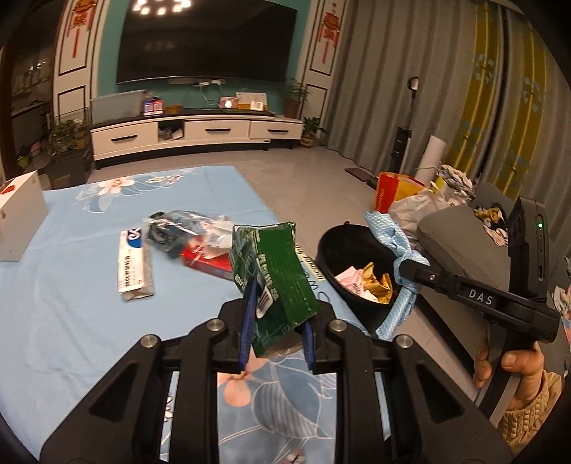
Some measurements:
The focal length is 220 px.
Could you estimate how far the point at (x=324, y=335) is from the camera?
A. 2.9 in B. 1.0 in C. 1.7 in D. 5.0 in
A. 2.9 in
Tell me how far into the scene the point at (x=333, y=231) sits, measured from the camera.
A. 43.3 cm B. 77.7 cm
A. 43.3 cm
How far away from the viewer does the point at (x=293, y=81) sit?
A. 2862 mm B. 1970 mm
B. 1970 mm
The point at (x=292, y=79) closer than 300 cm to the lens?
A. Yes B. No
A. Yes
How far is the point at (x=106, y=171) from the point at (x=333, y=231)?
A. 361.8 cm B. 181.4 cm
B. 181.4 cm
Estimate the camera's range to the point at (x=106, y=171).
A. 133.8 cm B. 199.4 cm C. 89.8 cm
A. 133.8 cm
